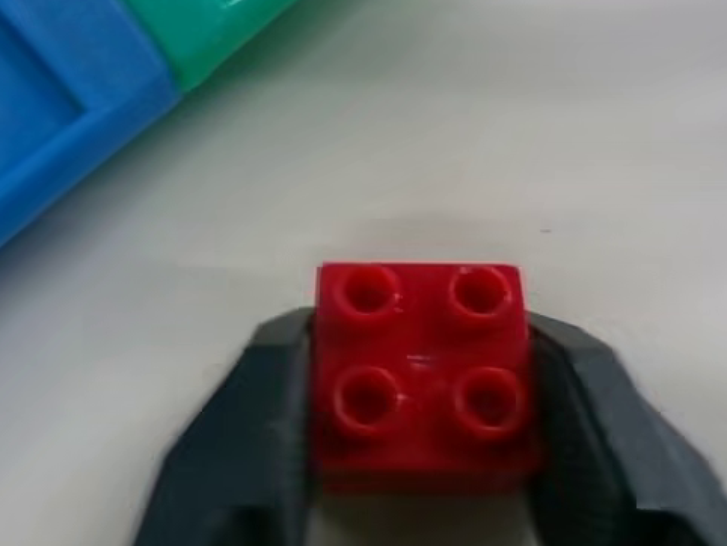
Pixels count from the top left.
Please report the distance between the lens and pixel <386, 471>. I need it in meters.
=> 0.082 m.
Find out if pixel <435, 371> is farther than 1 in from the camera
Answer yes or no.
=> Yes.
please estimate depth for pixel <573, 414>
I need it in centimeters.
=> 7.1 cm.
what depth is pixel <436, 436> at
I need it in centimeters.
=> 8.2 cm.
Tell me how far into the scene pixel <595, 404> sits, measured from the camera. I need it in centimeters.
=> 6.9 cm.
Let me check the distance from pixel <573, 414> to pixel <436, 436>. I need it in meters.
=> 0.020 m.
